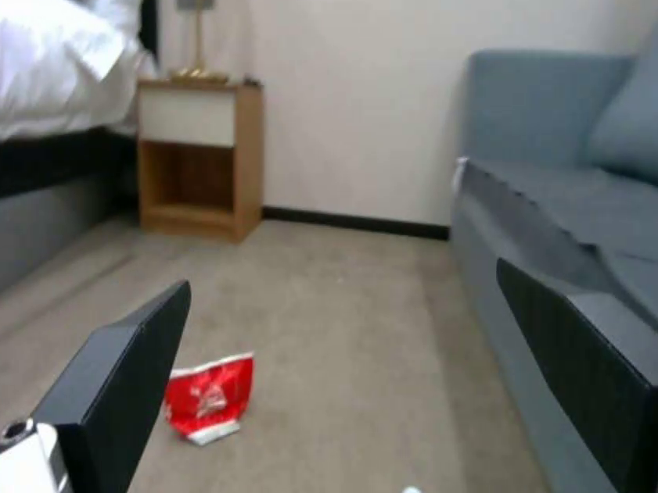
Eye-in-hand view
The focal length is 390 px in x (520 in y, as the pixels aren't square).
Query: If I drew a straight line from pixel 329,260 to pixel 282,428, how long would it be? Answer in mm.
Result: 725mm
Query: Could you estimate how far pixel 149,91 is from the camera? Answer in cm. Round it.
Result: 134cm
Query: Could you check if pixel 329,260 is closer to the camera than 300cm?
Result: yes
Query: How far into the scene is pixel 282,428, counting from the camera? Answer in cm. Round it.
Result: 66cm
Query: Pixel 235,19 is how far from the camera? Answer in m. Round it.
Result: 1.58m
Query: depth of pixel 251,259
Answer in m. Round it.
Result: 1.31m
